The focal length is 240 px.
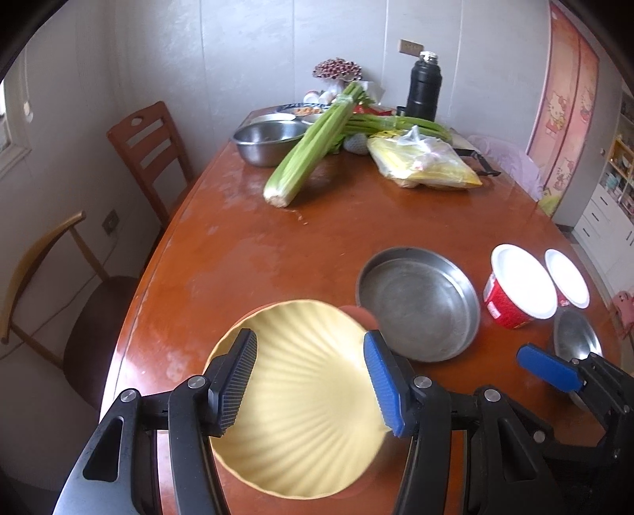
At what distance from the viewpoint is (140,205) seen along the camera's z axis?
103.4 cm

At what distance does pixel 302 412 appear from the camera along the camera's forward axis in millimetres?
164

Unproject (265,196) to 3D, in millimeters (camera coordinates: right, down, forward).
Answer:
(-69, -107, 339)

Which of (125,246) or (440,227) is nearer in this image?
(440,227)

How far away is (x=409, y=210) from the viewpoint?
0.36 meters

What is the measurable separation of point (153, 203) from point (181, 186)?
35.8 cm

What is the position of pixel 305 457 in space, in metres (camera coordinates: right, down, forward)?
(-0.005, 0.133, 0.137)

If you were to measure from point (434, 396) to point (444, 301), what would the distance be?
20.7cm

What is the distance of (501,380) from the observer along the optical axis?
0.18m

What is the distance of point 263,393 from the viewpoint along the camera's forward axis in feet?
0.57

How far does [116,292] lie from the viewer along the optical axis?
23.30 inches

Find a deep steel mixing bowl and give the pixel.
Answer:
(270, 141)

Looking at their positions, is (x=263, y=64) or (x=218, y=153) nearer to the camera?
(x=218, y=153)

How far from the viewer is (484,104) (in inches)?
33.60

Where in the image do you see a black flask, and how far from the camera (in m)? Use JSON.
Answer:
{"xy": [423, 87], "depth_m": 0.522}

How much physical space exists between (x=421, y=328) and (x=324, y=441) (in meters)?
0.14

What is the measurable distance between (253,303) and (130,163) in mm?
839

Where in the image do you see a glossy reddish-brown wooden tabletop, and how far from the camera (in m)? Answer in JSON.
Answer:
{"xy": [317, 238], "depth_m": 0.311}

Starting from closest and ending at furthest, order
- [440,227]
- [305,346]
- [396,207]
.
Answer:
1. [305,346]
2. [440,227]
3. [396,207]

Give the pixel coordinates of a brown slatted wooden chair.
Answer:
(151, 155)

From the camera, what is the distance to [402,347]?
0.692 feet
